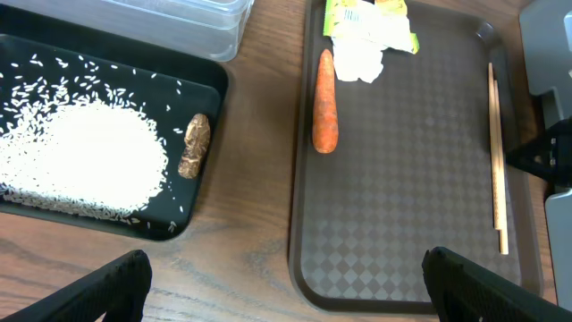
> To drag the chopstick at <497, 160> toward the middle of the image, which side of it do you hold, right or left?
Left.
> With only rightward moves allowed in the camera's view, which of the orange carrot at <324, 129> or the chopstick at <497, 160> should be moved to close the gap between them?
The orange carrot.
